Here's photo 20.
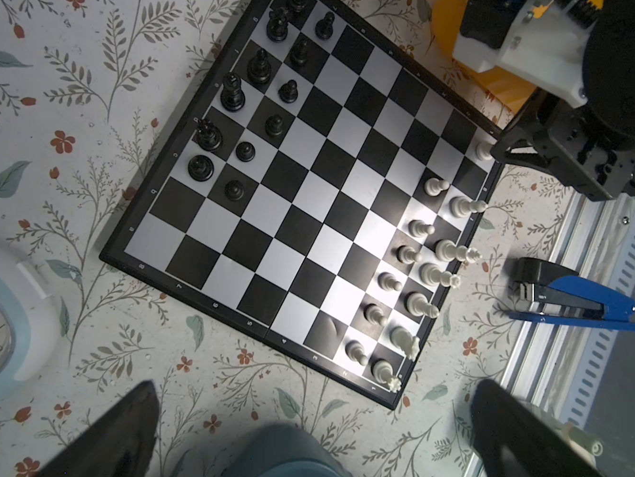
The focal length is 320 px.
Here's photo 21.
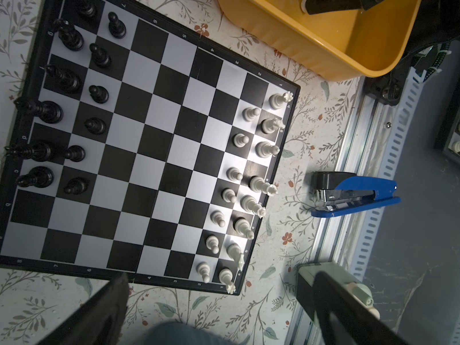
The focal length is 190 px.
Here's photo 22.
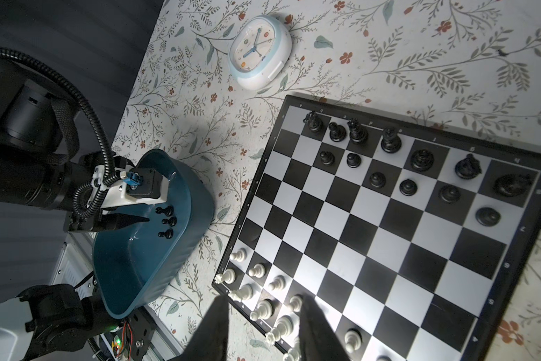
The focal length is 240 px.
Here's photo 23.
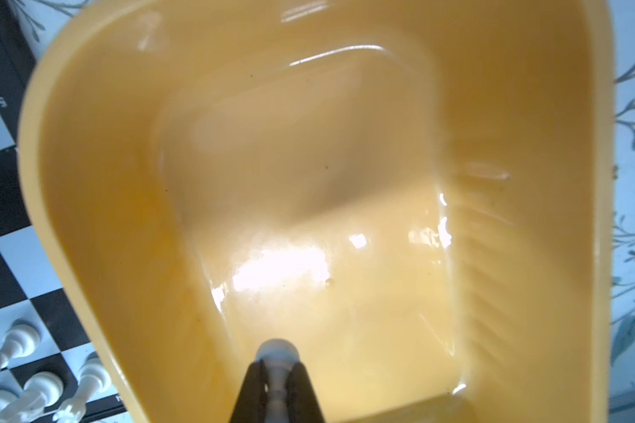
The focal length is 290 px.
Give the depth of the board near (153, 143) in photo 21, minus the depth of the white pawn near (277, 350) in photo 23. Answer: 12.3 cm
